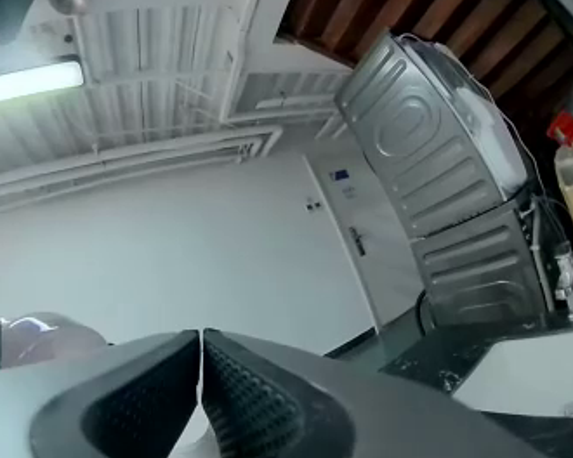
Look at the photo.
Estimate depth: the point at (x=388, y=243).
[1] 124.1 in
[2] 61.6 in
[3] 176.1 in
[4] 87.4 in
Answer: 1
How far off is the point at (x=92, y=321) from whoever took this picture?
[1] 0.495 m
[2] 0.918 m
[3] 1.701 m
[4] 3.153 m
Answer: 3
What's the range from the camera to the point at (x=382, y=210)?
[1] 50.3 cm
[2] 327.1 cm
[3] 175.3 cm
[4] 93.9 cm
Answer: 2
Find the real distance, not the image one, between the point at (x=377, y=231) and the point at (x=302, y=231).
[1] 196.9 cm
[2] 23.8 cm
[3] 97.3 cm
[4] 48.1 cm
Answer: 3
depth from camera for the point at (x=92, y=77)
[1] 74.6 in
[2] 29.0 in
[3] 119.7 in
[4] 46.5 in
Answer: 4
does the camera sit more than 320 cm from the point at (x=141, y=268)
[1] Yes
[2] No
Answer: 2
